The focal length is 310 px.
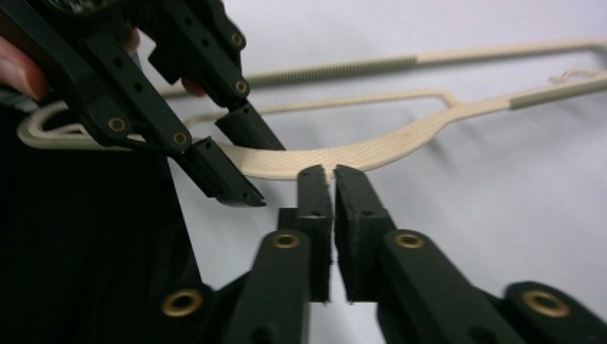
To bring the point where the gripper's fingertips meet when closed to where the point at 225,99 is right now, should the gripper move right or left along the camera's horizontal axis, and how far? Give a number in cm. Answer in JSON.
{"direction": "left", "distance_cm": 4.6}

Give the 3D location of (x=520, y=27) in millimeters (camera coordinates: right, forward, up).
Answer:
(165, 233, 110)

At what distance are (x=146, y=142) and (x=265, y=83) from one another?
12.5cm

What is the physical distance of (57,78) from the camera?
9.9 cm

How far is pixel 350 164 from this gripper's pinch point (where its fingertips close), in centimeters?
1.5

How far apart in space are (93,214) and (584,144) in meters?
0.34

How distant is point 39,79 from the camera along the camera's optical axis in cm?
9.8

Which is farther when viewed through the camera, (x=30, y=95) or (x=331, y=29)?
(x=331, y=29)

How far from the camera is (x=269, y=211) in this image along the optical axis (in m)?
0.18

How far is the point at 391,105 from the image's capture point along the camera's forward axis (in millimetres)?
208

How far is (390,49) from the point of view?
236mm

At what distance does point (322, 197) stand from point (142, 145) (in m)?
0.07

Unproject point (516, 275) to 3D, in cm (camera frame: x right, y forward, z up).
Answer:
(10.2, 14.7, -4.9)

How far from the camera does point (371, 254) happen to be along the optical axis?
0.07 meters

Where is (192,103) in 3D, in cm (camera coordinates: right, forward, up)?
(-7.9, 22.4, 5.0)

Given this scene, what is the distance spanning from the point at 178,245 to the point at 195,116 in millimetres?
117

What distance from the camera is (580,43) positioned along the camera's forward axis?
218mm

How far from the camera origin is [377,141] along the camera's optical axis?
122 mm

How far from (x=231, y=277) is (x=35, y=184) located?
7.31 inches

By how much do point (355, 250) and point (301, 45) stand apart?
212mm

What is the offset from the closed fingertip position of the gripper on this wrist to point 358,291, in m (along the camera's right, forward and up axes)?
(0.005, -0.036, -0.021)

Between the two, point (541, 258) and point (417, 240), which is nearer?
point (417, 240)

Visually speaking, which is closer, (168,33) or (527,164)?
(168,33)

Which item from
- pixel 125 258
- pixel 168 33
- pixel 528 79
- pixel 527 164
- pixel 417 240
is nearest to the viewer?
pixel 417 240

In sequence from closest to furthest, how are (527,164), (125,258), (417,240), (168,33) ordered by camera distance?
1. (417,240)
2. (168,33)
3. (527,164)
4. (125,258)

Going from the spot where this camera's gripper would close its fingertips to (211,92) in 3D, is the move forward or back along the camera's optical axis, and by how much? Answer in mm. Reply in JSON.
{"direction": "forward", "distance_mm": 38}

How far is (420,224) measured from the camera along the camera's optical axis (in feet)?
0.54
